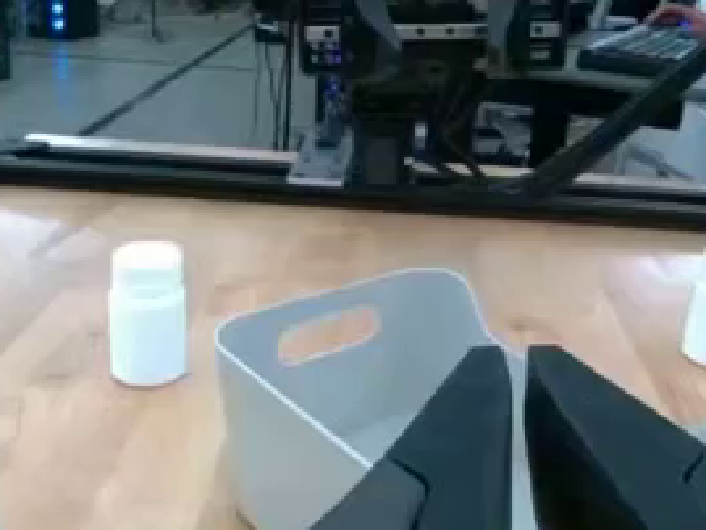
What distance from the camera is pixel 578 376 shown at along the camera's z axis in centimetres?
9.3

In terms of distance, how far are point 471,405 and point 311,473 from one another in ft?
0.76

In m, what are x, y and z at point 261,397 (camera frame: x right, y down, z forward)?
(-0.033, 0.049, 0.325)

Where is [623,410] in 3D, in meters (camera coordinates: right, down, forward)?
(0.027, 0.014, 0.082)

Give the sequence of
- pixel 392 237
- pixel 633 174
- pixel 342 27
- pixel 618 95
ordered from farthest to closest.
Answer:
pixel 618 95 → pixel 633 174 → pixel 392 237 → pixel 342 27

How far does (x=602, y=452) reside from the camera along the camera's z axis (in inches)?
2.93

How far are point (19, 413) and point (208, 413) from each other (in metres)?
0.09

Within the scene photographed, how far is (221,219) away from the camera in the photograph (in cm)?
74.7

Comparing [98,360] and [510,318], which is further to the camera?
[510,318]

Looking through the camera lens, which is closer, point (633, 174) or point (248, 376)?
point (248, 376)

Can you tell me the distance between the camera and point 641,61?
1.16 meters

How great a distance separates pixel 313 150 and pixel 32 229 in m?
0.27

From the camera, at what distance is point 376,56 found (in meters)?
0.55

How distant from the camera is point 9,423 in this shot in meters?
0.44

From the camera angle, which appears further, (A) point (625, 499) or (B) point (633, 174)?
(B) point (633, 174)

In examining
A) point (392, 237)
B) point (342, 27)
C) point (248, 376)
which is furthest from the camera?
point (392, 237)

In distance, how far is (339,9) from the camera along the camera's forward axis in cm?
55.8

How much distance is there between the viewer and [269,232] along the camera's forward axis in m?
0.72

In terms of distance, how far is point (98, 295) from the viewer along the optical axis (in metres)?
0.59

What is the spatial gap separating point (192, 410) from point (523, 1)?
0.34 metres

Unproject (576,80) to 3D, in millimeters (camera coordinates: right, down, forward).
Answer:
(310, -257, 1146)

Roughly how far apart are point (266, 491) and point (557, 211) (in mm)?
516

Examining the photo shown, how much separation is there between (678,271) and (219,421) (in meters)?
0.42
